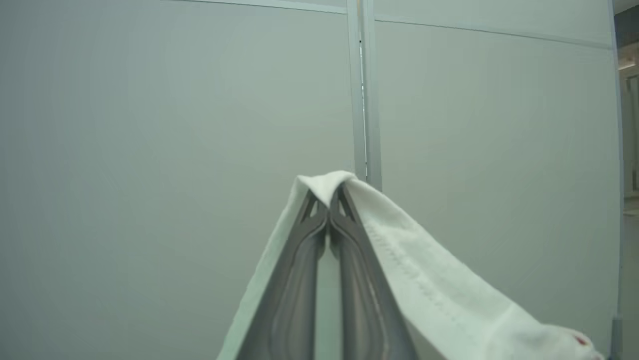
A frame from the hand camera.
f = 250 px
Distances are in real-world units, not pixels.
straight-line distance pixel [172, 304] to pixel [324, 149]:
15.9 inches
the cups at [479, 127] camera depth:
No cups in view
